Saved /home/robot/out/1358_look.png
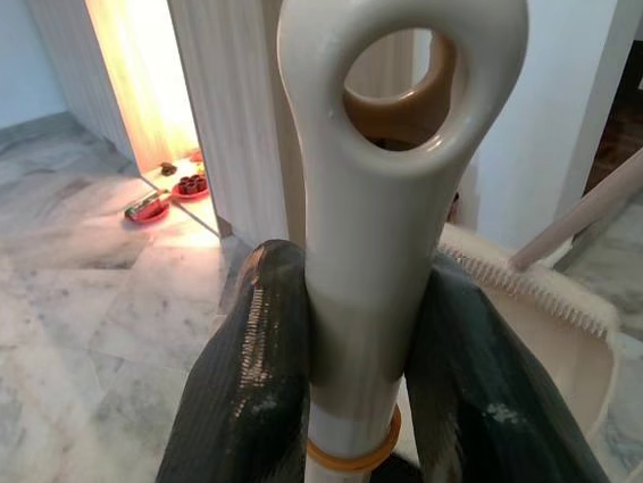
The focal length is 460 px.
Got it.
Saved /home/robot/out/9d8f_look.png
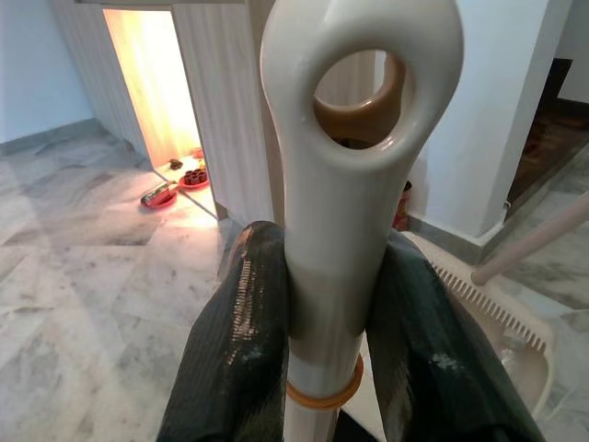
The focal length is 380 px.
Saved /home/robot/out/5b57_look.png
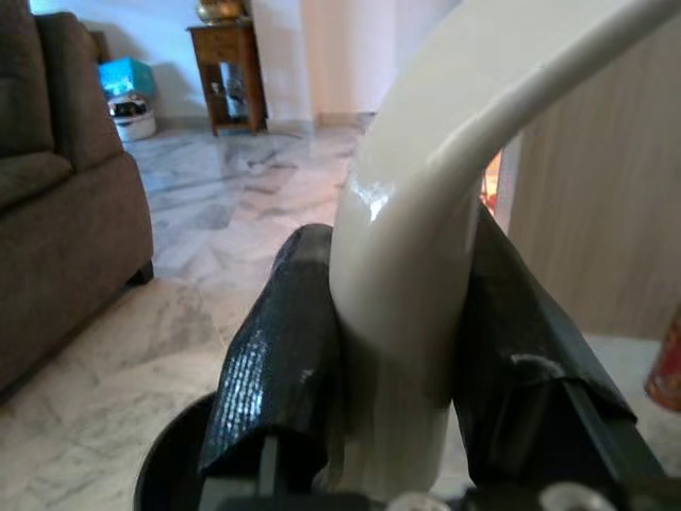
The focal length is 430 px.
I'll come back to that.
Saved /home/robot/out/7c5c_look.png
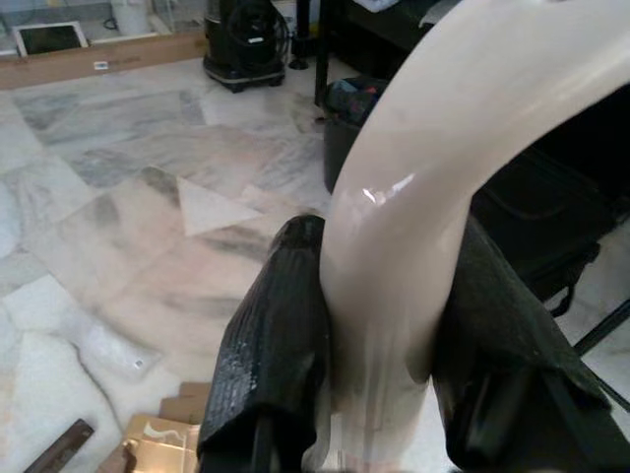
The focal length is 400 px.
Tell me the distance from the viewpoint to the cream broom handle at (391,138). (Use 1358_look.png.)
Approx. 6.2cm.
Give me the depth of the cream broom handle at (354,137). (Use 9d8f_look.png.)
Approx. 6.6cm.
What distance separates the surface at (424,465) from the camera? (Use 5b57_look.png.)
Approx. 8.3cm.
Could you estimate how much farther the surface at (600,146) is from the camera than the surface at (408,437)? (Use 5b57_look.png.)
Approx. 79.0cm.
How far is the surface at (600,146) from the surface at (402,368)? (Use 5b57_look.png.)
Approx. 97.6cm.
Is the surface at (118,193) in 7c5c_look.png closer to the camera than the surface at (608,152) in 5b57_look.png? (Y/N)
N.
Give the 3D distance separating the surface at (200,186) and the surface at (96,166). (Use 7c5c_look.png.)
Approx. 32.7cm.
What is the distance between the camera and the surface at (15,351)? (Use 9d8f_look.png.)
Approx. 101.2cm.
